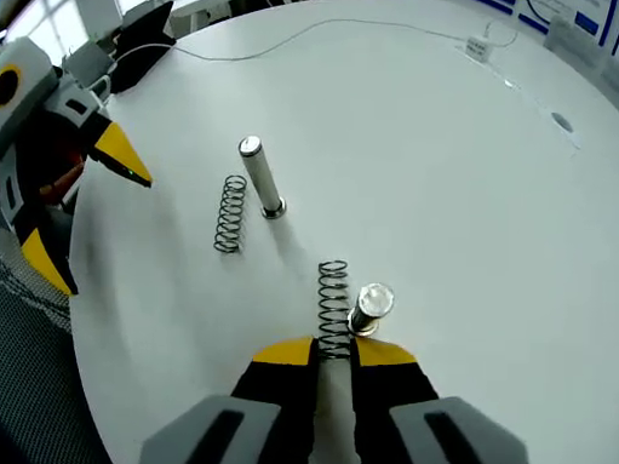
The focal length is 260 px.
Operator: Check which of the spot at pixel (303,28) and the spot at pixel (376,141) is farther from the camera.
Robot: The spot at pixel (303,28), it's more distant.
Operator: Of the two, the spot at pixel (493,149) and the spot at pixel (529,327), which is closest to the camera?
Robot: It looks like the spot at pixel (529,327) is nearer.
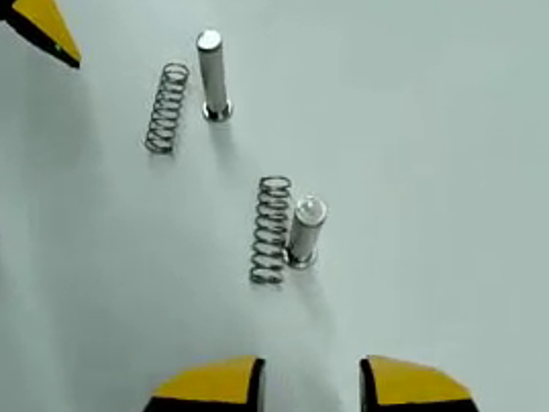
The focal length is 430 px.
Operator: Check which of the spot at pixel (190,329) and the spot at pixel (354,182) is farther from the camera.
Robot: The spot at pixel (354,182), it's more distant.
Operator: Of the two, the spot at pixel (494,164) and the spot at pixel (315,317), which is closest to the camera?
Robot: It looks like the spot at pixel (315,317) is nearer.
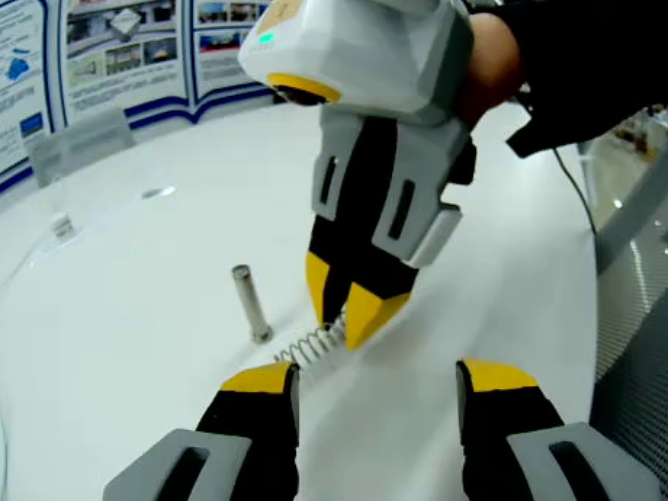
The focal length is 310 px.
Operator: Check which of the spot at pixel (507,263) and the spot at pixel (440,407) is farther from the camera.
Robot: The spot at pixel (507,263), it's more distant.
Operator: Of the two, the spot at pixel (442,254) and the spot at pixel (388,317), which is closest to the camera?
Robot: It looks like the spot at pixel (388,317) is nearer.
